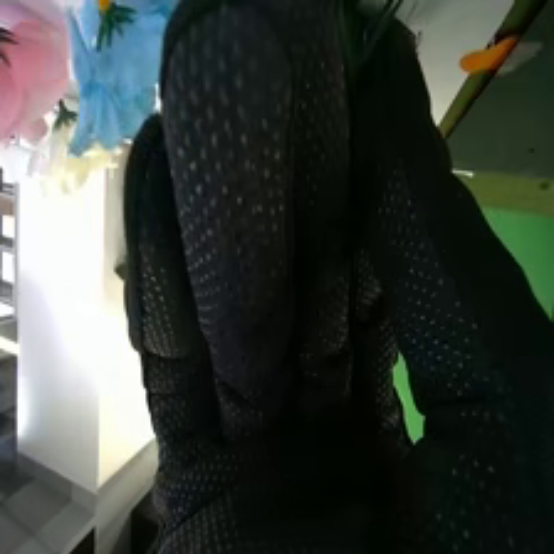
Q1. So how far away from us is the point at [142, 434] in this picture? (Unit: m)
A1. 3.10 m.

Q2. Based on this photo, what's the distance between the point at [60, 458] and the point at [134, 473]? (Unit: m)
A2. 0.68 m or so.

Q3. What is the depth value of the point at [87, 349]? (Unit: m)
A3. About 2.58 m from the camera.

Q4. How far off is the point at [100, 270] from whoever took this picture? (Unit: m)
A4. Around 2.52 m.

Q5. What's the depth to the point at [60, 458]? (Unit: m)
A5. Roughly 2.71 m from the viewpoint.

